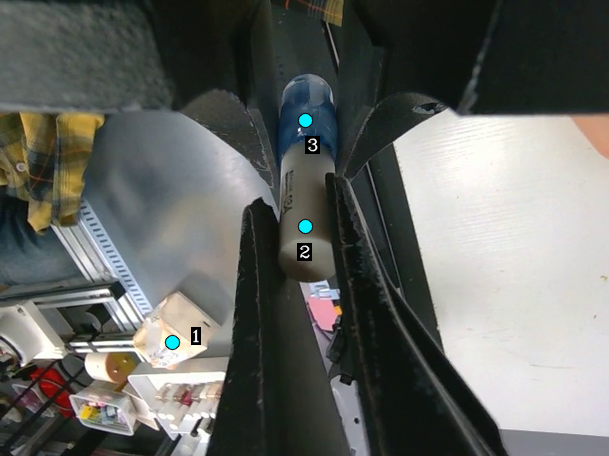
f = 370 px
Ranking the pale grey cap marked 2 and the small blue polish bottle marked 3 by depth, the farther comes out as the small blue polish bottle.
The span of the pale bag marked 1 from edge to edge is 129 millimetres.
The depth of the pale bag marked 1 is 608 millimetres.
